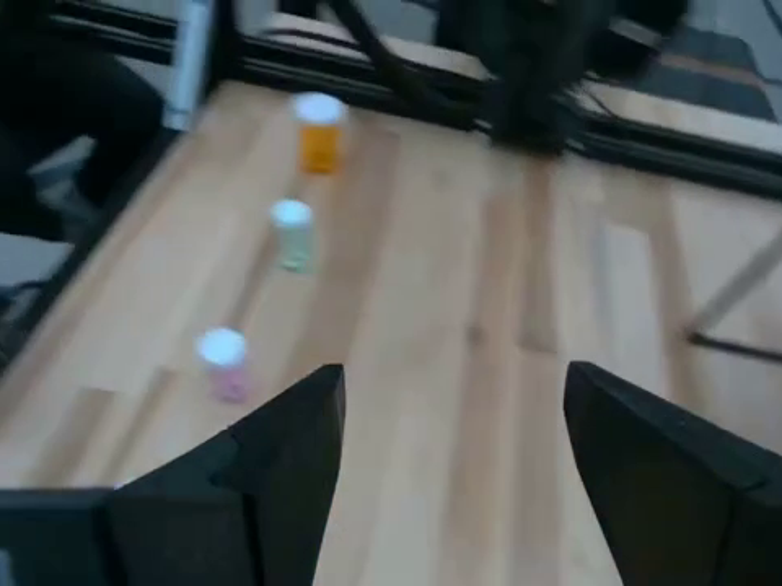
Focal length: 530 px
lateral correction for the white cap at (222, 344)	Left
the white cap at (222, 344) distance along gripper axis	20.9 cm
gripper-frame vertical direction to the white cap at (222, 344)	Down
